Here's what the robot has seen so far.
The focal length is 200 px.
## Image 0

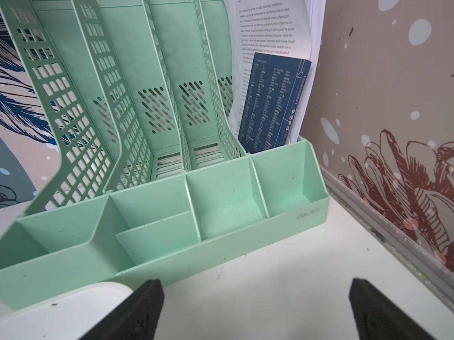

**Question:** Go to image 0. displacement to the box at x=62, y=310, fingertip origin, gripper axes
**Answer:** 194 mm left, then 116 mm down, then 60 mm forward.

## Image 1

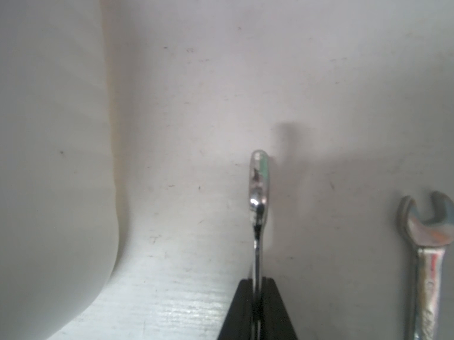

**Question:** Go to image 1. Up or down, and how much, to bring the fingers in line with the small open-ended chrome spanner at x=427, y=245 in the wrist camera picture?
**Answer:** 26 mm up.

